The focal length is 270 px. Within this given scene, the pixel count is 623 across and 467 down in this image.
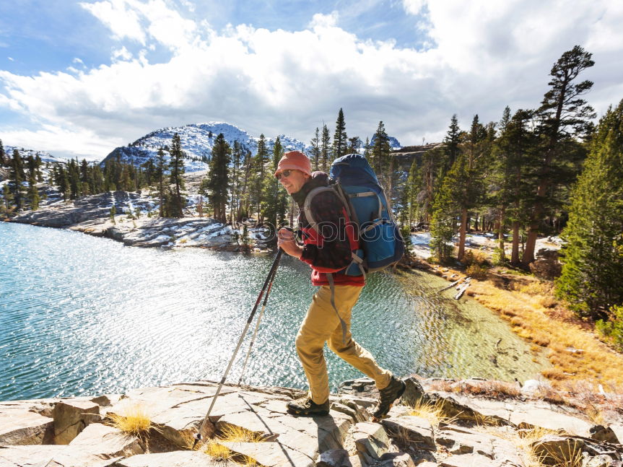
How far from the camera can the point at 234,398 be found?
491 cm

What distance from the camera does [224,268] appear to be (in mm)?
28716

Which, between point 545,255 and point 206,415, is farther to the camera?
point 545,255

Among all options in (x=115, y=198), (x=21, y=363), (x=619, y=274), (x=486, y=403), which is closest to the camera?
(x=486, y=403)

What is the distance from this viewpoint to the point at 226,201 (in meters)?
50.2

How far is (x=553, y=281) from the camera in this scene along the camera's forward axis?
22304mm

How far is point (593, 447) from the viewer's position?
3916 millimetres

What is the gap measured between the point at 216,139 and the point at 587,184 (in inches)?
1863

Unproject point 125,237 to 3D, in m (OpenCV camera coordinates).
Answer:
(-29.59, 0.55, 43.06)

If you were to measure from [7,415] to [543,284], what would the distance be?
92.9 ft

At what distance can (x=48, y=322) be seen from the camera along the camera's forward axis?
569 inches

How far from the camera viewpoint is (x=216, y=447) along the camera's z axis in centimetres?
321

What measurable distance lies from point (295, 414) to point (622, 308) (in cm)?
1617

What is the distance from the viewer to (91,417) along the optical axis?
4657 millimetres

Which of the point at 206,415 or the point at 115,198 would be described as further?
the point at 115,198

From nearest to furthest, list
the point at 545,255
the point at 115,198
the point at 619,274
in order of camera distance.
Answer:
the point at 619,274
the point at 545,255
the point at 115,198

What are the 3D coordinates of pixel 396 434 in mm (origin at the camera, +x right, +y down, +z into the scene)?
(1280, 3019, 4101)

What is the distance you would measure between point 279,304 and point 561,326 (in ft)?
54.4

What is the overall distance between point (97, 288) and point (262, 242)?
23.0 meters

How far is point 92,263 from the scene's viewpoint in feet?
91.9

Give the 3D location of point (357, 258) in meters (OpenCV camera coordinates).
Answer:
(0.56, 0.30, 3.33)

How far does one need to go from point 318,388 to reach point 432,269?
2886 cm

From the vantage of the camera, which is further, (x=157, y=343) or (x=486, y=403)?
(x=157, y=343)
